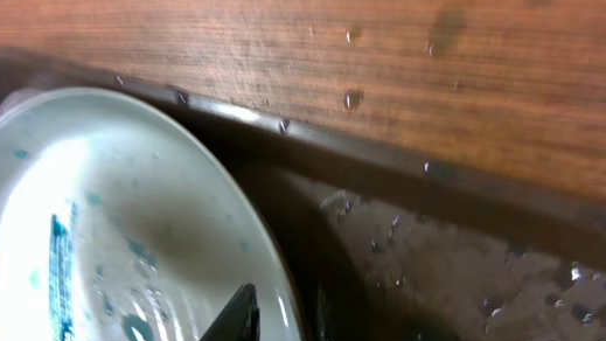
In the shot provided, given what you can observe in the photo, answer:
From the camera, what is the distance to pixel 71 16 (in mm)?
161

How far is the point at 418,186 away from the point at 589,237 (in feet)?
0.127

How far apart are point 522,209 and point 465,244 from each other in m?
0.016

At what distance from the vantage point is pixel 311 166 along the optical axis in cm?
11.5

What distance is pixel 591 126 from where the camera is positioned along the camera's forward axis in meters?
0.091

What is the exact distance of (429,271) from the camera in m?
0.101

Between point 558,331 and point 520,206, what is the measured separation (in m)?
0.029

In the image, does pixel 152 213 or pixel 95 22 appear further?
pixel 95 22

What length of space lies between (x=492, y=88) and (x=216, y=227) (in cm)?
8.7

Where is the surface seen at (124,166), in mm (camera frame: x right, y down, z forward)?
(-62, -1, 128)

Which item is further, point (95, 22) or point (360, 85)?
point (95, 22)

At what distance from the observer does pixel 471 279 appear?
0.319ft

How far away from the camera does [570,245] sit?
0.090 m

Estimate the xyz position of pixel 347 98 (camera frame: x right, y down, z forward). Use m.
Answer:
(0.013, -0.021, 0.113)

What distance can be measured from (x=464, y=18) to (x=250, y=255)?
0.292 feet

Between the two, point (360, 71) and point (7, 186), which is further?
point (7, 186)

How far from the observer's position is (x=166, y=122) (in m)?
0.120

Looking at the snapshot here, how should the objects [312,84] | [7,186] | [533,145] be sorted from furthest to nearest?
1. [7,186]
2. [312,84]
3. [533,145]

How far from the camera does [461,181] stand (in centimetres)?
9.9

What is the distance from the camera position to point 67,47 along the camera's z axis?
0.527 ft

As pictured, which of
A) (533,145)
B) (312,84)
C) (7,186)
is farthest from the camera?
(7,186)

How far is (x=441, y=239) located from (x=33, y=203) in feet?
0.504

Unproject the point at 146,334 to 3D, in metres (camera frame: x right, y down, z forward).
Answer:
(-0.053, 0.055, 0.126)
